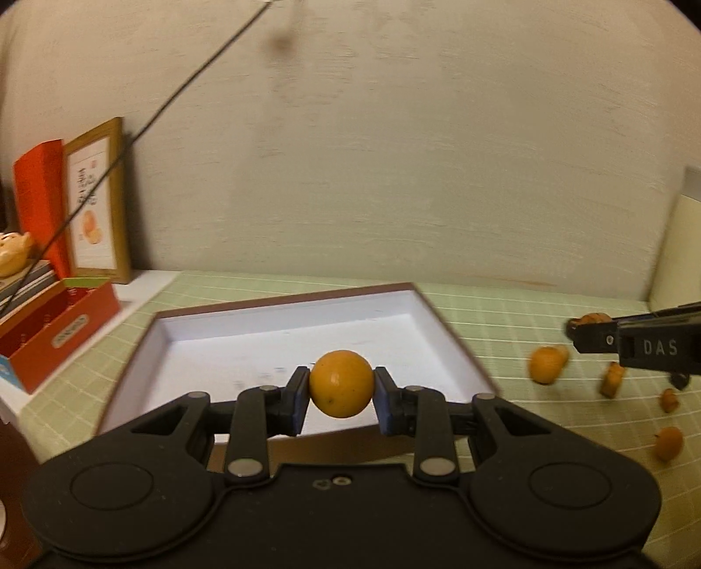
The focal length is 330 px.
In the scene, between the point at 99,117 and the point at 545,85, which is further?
the point at 99,117

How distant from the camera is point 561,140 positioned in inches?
14.59

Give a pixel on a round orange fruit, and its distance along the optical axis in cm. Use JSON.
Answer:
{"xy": [342, 384], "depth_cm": 13.5}

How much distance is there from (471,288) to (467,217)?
0.111 meters

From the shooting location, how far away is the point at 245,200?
532 millimetres

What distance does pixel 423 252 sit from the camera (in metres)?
0.508

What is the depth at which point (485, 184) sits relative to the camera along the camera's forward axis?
436 mm

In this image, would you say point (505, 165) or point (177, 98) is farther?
point (177, 98)

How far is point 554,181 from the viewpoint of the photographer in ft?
1.322

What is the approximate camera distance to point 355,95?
0.417 m

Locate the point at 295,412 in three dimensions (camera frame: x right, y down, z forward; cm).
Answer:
(-1.7, 4.0, 10.6)

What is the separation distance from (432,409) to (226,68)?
0.582m

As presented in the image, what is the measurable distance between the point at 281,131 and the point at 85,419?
1.592 ft

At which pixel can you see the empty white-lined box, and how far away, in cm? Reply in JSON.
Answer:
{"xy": [280, 324], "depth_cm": 39.6}

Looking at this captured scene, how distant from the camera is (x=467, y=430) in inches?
3.62

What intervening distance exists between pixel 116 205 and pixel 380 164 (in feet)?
1.669

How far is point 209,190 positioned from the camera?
1.760 ft

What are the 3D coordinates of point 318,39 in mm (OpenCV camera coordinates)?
(-39, -395, 382)

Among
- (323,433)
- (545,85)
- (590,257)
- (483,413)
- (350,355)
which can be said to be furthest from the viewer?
(590,257)
